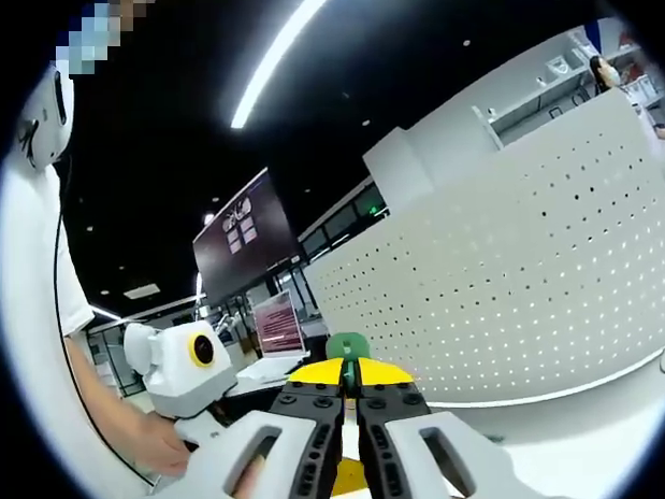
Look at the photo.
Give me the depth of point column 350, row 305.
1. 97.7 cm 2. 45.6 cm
2
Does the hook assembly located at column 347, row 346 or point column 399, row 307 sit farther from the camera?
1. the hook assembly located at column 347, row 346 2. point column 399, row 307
2
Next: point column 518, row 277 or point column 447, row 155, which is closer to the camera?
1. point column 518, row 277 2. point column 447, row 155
1
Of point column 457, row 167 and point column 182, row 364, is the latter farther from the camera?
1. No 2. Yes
1
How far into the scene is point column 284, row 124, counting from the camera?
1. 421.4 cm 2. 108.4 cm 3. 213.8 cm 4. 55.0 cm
3
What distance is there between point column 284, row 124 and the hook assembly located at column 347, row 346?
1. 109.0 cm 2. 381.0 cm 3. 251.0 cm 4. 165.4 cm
3
